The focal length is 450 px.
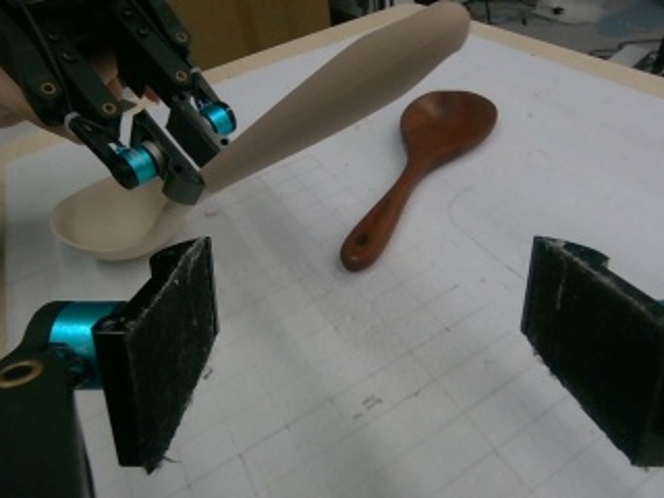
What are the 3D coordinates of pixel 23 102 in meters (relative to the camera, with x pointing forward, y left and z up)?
(0.196, 0.137, 0.065)

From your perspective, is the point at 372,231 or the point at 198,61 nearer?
the point at 372,231

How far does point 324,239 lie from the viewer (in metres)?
0.298

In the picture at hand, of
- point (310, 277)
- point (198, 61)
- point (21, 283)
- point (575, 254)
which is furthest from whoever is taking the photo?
point (198, 61)

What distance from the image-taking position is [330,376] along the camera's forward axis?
0.738 feet

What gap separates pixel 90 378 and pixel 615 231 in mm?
289

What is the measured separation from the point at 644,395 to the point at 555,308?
0.082 ft

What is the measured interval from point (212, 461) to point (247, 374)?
45 millimetres

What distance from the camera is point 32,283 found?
0.304 m

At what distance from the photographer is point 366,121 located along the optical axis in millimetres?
402

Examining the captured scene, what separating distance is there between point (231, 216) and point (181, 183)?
0.141m

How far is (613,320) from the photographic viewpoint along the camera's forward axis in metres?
0.076

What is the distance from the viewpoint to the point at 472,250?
0.899ft

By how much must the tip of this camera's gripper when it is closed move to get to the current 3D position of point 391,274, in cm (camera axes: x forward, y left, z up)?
(15.5, -2.8, -0.9)

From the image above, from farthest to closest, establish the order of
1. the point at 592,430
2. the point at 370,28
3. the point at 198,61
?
the point at 198,61 → the point at 370,28 → the point at 592,430

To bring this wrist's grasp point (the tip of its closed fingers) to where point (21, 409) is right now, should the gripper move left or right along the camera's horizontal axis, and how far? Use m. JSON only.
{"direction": "left", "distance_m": 0.045}

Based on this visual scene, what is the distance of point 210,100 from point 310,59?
34.1 cm

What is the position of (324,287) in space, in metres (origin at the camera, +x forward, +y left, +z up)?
(0.267, 0.004, -0.023)

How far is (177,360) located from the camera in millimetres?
82

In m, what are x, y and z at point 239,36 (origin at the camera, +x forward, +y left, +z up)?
(1.728, 0.357, 0.822)

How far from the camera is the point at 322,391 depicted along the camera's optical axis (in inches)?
8.67

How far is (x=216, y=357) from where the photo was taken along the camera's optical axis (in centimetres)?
24.2

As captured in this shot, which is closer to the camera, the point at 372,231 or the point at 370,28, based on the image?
the point at 372,231

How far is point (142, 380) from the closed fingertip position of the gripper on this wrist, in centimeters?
5.8

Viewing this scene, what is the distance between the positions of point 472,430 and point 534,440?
0.025 meters

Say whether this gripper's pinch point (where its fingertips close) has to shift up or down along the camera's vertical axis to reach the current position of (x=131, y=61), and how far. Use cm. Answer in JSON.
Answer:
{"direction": "up", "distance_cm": 9.7}

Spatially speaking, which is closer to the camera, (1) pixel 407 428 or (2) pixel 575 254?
(2) pixel 575 254
